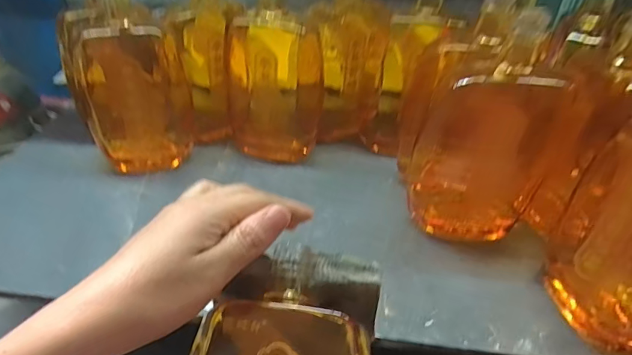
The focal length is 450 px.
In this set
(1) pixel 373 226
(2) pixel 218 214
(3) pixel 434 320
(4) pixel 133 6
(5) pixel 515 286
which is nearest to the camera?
(2) pixel 218 214

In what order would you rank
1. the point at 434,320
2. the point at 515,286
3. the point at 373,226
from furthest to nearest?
the point at 373,226 > the point at 515,286 > the point at 434,320

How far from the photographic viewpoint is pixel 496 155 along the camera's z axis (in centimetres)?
39.8

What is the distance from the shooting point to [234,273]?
0.763ft

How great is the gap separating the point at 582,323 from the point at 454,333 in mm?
93

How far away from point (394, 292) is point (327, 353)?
0.110 metres

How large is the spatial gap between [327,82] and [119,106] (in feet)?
0.817

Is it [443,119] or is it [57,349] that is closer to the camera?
[57,349]

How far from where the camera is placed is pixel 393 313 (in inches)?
14.25

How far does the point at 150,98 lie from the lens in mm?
480

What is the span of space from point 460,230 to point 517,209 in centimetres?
5.3

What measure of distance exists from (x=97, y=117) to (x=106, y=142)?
1.26 inches

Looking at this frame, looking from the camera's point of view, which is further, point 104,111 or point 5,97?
point 5,97

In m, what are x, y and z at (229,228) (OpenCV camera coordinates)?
(-0.049, 0.029, 0.244)

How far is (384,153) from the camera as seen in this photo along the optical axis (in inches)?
22.66

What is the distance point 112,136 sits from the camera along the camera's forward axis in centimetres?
50.3

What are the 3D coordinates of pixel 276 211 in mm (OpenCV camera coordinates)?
(-23, 20, 249)

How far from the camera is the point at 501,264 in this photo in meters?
0.427

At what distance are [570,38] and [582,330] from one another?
0.893ft

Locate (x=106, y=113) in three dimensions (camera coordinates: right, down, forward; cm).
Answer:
(-23.6, -7.2, 48.6)

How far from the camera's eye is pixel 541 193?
476mm

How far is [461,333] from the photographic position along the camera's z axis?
1.178ft
